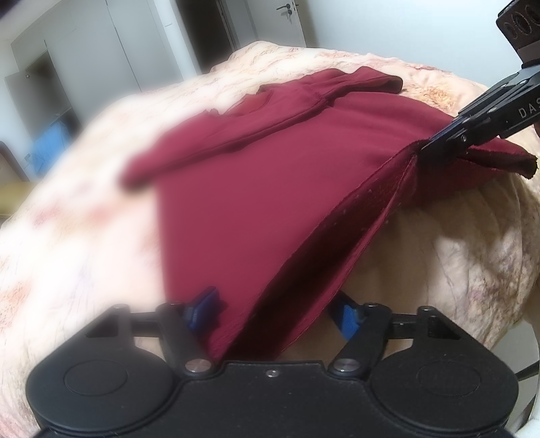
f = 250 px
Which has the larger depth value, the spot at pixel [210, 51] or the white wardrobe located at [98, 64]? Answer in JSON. {"value": "spot at pixel [210, 51]"}
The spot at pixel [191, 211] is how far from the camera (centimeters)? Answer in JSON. {"value_cm": 25.1}
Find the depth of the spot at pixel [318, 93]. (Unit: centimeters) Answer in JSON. {"value_cm": 37.9}
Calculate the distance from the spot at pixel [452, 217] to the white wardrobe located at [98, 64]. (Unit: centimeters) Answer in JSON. {"value_cm": 320.3}
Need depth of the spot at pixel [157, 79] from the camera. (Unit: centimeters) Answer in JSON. {"value_cm": 223.1}
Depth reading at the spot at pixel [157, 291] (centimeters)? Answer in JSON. {"value_cm": 19.3}
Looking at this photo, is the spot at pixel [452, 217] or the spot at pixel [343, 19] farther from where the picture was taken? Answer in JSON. {"value": "spot at pixel [343, 19]"}
